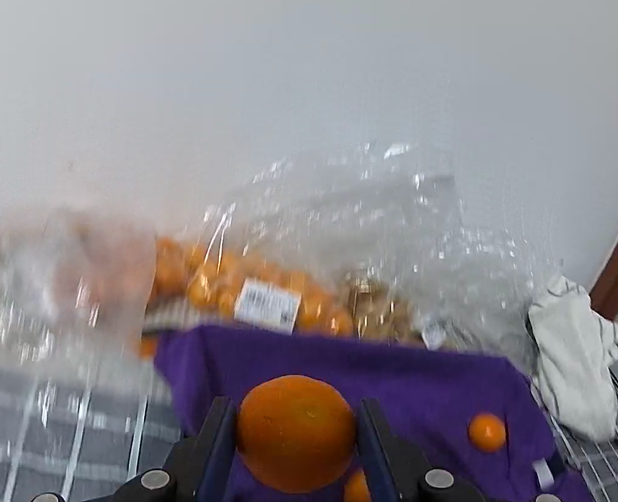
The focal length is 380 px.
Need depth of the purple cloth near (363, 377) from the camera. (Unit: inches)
About 12.6 in.
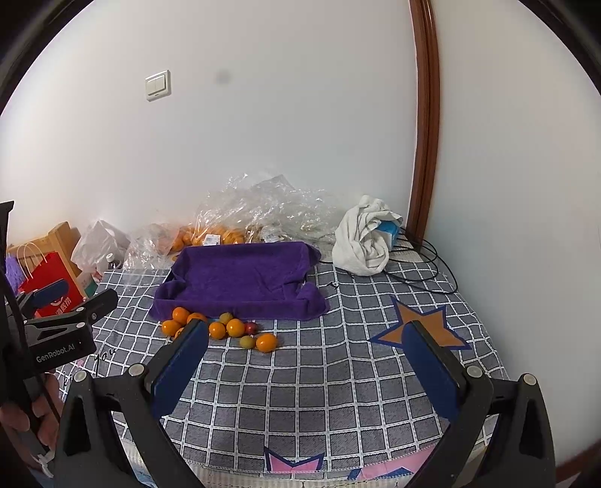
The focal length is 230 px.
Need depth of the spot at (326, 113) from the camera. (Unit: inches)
About 22.2 in.
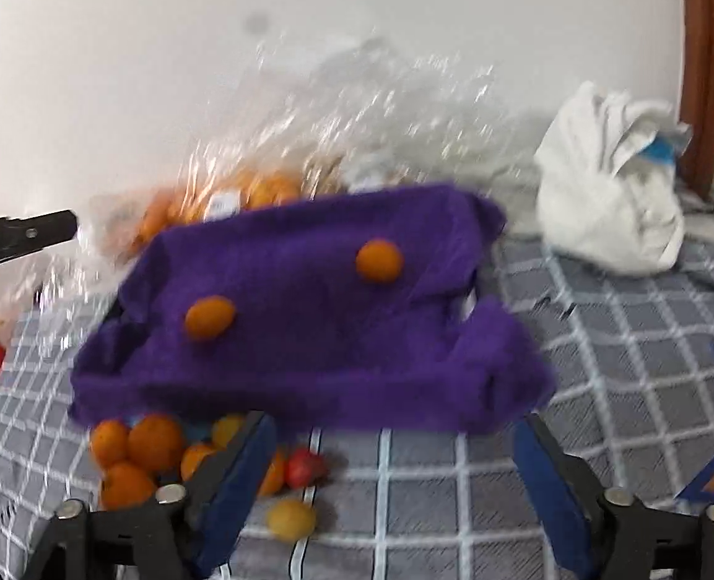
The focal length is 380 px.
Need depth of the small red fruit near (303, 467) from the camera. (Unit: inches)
About 7.4 in.
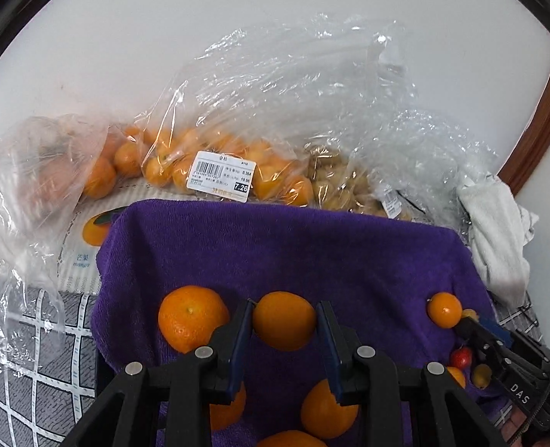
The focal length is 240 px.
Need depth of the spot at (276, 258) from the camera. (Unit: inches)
About 6.9 in.
